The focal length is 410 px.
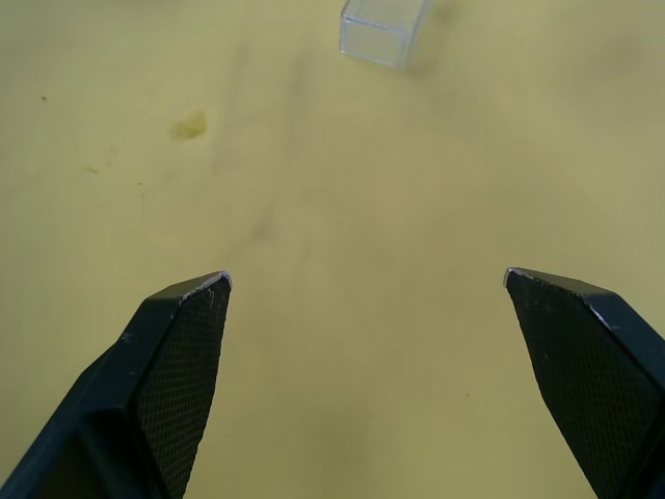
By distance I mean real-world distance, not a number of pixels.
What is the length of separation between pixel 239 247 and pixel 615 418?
141mm

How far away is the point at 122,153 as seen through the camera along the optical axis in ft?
0.639

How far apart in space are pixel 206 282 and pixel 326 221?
0.095 metres

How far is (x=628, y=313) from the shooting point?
0.069m

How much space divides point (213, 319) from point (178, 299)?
1.9 centimetres

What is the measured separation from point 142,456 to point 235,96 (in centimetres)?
18.4

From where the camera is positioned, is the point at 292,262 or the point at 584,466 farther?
the point at 292,262

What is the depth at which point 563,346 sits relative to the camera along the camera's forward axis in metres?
0.079

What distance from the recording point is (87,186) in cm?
18.8

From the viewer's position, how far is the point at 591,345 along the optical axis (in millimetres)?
70

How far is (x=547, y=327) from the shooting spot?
0.281 feet

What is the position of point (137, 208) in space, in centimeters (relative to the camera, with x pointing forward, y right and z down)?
(18.3, -8.8, -1.8)

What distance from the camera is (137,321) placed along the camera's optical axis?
0.069 metres

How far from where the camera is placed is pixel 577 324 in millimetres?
74

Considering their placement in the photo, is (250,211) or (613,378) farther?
(250,211)

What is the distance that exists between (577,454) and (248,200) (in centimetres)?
15.0

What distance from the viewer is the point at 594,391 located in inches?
2.74

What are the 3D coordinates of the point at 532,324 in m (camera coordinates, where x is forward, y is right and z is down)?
(0.092, 0.046, 0.018)

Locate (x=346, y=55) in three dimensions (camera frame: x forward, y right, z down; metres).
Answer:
(0.216, 0.008, -0.103)

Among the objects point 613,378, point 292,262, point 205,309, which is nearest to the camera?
point 613,378

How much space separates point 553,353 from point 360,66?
0.178 metres

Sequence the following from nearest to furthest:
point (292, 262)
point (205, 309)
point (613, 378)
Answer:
point (613, 378), point (205, 309), point (292, 262)

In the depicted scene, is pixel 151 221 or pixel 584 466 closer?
pixel 584 466
